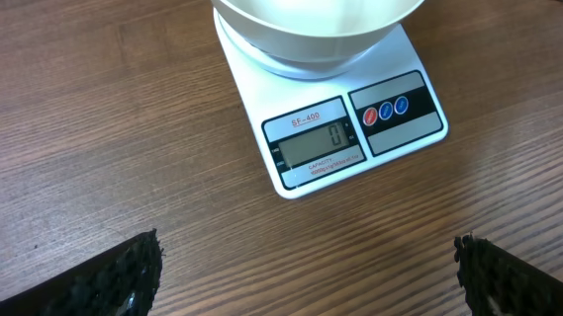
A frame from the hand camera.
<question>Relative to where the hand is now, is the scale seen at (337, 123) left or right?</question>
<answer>Right</answer>
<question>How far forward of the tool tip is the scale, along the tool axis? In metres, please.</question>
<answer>0.160 m</answer>
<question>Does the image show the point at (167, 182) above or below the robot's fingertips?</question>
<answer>Above</answer>
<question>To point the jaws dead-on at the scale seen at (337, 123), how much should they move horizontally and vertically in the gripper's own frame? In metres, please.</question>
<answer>Right by 0.017 m, down by 0.027 m</answer>
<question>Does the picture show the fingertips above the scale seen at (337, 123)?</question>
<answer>Nope</answer>
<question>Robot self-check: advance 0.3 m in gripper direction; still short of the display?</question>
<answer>Nope</answer>
